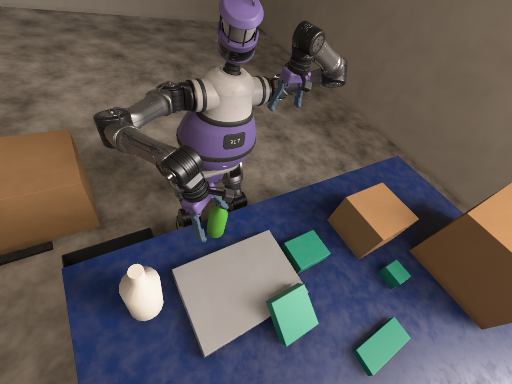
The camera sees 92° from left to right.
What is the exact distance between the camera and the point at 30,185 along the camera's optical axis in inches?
53.05

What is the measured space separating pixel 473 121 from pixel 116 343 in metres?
3.63

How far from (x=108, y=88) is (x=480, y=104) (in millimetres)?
4047

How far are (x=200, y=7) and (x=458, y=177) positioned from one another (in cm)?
495.6

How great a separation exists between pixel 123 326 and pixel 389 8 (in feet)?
13.62

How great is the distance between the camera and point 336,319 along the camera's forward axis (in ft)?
2.94

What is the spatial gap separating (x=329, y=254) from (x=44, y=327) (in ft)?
5.18

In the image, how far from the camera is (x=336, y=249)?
108.9cm

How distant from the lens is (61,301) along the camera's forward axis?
4.768 feet

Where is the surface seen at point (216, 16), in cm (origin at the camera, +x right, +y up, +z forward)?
(-76.3, 338.9, 479.6)

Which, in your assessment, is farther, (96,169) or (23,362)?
(96,169)

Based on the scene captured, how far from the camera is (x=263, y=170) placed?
8.355 feet

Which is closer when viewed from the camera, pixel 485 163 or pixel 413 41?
pixel 485 163

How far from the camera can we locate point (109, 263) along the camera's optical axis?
0.84m

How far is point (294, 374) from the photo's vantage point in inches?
29.96

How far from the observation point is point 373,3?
3.26m

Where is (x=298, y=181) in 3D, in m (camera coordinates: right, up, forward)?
(0.439, 0.108, 2.566)

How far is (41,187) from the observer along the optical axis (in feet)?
4.45

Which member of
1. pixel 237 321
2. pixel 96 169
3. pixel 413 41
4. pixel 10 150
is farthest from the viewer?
pixel 413 41

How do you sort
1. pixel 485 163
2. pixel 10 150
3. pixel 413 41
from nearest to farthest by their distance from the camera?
pixel 10 150 < pixel 485 163 < pixel 413 41

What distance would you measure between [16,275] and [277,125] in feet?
8.89

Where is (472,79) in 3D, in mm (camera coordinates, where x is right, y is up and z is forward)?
(2295, 1192, 2633)

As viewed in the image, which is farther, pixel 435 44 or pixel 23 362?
pixel 435 44
